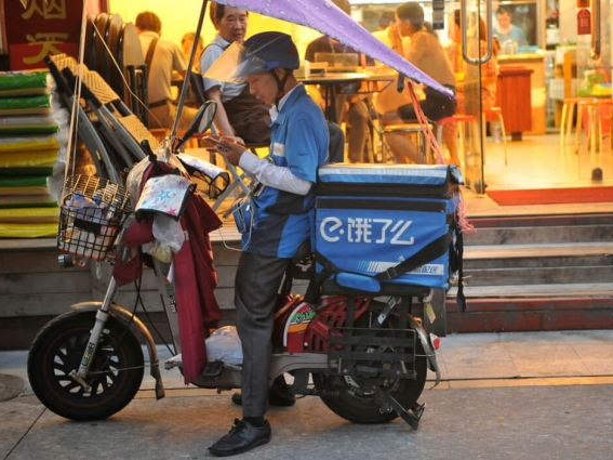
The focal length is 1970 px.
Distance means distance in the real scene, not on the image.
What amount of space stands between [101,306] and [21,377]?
2.37 metres

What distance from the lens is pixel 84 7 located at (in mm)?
10361

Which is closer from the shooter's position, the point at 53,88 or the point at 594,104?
the point at 53,88

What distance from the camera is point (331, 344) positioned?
379 inches

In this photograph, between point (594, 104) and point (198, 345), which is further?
point (594, 104)

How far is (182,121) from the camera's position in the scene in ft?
60.6

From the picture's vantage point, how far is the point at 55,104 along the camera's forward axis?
13.6m

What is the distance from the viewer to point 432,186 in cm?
916

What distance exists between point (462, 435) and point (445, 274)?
0.95 meters

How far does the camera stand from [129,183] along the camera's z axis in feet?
31.8

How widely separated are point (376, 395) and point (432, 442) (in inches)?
14.0

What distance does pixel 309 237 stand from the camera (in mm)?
9701

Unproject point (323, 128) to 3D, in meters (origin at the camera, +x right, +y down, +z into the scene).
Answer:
(0.08, -0.49, 9.46)

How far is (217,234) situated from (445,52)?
18.5ft

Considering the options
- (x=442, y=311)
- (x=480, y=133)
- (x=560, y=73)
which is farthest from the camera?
(x=560, y=73)

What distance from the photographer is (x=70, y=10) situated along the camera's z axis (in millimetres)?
15939

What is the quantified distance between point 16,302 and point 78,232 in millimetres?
3685

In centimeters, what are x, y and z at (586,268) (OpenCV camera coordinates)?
(197, 27, 1386)

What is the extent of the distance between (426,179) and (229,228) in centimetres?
539

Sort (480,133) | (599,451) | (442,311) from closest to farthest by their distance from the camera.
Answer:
(599,451)
(442,311)
(480,133)

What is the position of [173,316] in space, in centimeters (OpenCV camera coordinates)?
(-67, 44, 996)

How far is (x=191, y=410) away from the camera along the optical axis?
10838 mm

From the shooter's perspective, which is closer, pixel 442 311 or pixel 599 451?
pixel 599 451
